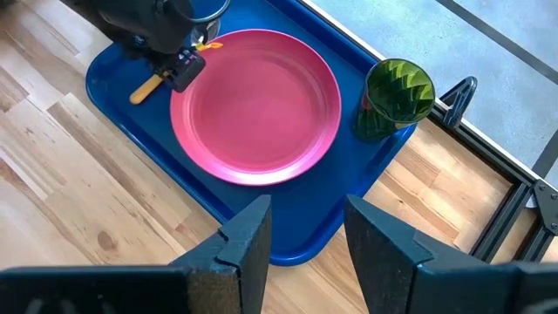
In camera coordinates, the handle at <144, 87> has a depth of 0.45 m.
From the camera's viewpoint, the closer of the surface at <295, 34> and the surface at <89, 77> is the surface at <89, 77>.
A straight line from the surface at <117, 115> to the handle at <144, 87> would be 0.06 m long.
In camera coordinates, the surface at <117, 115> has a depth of 0.43 m.
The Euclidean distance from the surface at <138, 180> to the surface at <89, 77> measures 0.18 m.
